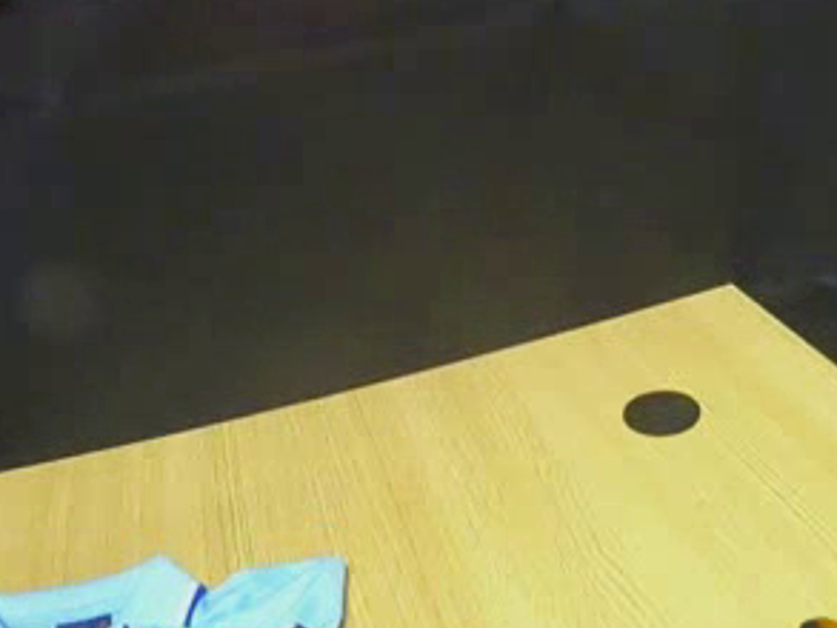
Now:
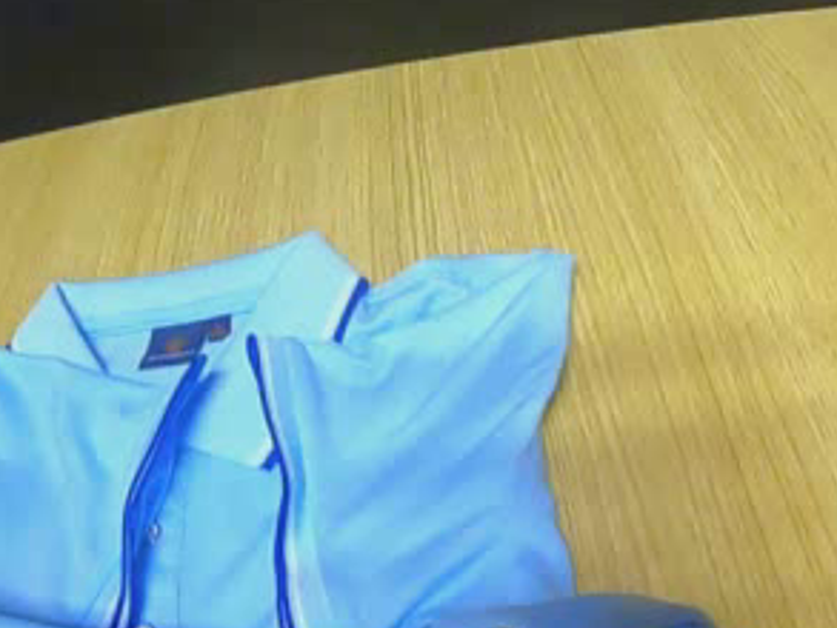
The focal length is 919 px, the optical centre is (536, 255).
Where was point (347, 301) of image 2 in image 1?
[190, 600]
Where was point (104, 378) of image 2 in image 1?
out of view
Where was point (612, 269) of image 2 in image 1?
[376, 565]
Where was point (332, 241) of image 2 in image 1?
[178, 560]
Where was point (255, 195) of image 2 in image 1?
[121, 528]
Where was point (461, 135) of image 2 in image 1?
[266, 473]
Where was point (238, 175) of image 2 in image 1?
[105, 512]
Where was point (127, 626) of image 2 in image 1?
out of view
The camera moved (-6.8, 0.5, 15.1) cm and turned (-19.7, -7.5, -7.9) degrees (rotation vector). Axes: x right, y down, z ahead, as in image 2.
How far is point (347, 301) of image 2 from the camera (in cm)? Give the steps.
In image 1: (190, 600)
Lens distortion: too large to triangulate
Depth by eye ~ 36.4 cm
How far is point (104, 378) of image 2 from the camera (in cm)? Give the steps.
In image 1: out of view, so can't triangulate
Depth by eye ~ 33.6 cm
